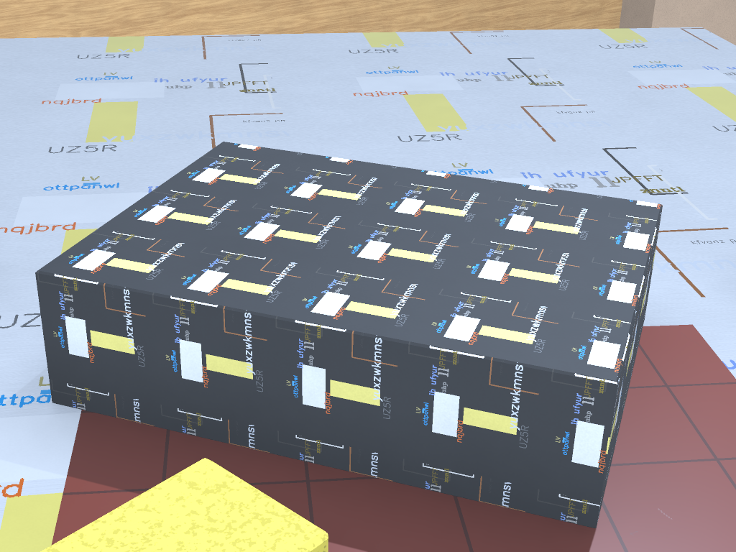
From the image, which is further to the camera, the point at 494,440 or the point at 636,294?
the point at 636,294

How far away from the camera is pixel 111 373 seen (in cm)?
42.2

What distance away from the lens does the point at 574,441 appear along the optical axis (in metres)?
0.365

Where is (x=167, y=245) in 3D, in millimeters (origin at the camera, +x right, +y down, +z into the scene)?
(-83, -13, 437)

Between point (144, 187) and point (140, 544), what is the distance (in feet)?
1.236

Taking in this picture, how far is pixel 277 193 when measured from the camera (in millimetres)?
490

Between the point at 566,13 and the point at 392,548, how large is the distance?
13.050ft

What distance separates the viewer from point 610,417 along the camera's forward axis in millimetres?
356

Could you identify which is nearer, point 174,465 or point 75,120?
point 174,465

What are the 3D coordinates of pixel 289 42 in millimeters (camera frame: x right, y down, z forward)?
(-74, -219, 989)

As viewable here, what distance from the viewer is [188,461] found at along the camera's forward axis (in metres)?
0.408

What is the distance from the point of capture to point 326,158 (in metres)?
0.533

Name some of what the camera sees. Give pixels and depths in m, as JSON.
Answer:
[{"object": "box", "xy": [365, 322], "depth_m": 0.382}]

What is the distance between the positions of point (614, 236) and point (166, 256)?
0.190 meters

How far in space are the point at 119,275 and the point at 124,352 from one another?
0.031m

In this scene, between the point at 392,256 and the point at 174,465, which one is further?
the point at 392,256

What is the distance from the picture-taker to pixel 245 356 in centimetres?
39.6

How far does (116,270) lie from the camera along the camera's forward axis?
415mm
